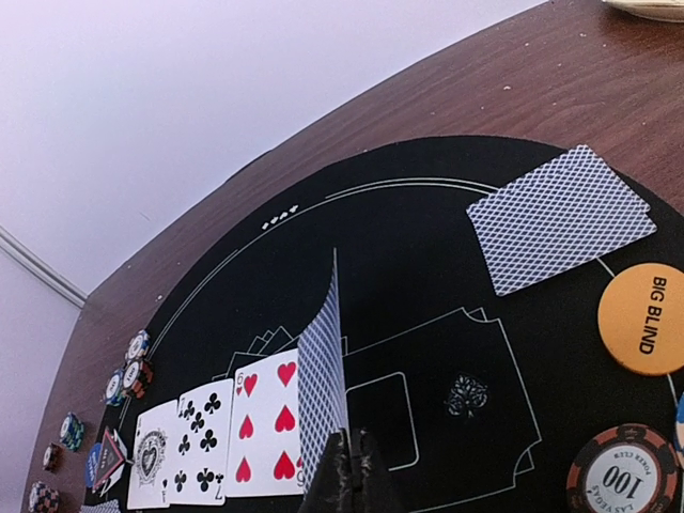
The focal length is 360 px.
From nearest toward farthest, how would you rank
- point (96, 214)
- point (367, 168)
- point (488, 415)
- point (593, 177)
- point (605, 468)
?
point (605, 468) → point (488, 415) → point (593, 177) → point (367, 168) → point (96, 214)

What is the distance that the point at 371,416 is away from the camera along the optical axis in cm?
15.7

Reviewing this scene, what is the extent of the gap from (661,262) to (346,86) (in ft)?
1.276

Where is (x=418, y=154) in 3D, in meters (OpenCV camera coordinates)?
(0.053, -0.075, 0.263)

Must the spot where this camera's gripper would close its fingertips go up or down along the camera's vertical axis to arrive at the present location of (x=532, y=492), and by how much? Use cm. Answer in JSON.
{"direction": "down", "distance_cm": 3.1}

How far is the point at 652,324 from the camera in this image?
0.343ft

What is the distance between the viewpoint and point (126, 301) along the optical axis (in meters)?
0.440

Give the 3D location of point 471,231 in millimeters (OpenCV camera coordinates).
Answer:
(68, -12, 192)

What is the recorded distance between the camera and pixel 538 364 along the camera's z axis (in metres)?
0.129

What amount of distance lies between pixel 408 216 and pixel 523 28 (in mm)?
288

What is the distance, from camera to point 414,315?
0.179 metres

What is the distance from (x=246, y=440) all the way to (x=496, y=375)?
0.460ft

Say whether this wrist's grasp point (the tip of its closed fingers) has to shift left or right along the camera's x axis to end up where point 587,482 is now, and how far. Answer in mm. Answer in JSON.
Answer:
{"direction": "right", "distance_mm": 78}

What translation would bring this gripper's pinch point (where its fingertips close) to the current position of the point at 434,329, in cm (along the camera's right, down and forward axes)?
(4.0, -1.8, 7.6)

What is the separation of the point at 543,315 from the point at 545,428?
4.9 centimetres

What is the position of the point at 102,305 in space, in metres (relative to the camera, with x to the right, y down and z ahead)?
(-0.415, 0.087, 0.512)

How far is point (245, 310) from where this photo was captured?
10.30 inches

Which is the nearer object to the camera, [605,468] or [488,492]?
[605,468]

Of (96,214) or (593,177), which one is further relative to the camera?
(96,214)

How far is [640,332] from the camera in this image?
0.106 m

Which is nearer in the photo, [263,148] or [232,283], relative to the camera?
[232,283]

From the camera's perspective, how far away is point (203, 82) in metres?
0.397

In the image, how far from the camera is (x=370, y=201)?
0.855 ft

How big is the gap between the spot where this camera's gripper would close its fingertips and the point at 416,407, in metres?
0.064

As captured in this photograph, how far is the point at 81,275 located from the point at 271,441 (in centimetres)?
65.3

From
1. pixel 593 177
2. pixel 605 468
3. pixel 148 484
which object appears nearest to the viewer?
pixel 605 468

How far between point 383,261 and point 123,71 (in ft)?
1.383
